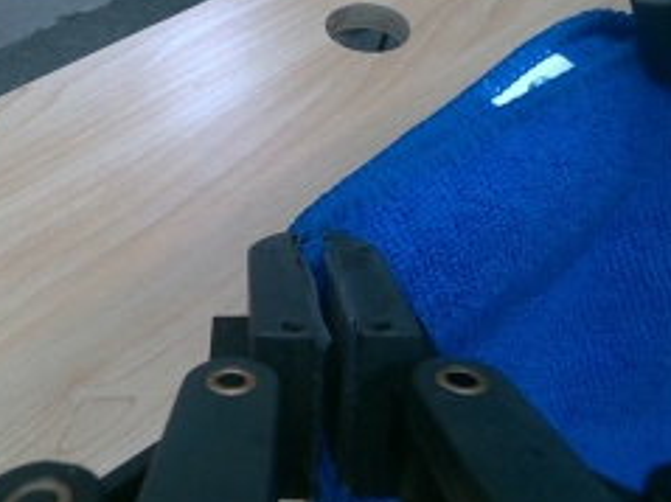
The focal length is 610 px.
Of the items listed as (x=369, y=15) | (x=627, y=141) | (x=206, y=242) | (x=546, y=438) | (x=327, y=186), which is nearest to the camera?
(x=546, y=438)

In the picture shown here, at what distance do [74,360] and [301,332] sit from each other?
6.73 inches

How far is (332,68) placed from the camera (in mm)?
336

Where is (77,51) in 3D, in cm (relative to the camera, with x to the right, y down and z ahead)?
(-55.3, -42.8, 123.7)

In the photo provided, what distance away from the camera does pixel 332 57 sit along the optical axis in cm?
34.3

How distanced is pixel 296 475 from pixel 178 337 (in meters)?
0.160

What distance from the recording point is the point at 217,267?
0.250 m

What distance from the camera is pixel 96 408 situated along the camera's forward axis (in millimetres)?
208

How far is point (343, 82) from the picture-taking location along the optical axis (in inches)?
13.01

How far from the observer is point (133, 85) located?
0.314 metres

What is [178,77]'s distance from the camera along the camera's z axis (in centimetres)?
32.1

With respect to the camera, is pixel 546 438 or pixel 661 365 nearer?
pixel 546 438

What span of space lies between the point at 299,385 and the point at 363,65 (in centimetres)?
28.9

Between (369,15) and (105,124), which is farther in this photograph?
(369,15)

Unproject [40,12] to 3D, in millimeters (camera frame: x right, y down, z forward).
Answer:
(-672, -547, 1304)

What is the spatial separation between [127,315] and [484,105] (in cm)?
16.3

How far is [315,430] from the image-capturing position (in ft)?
0.260
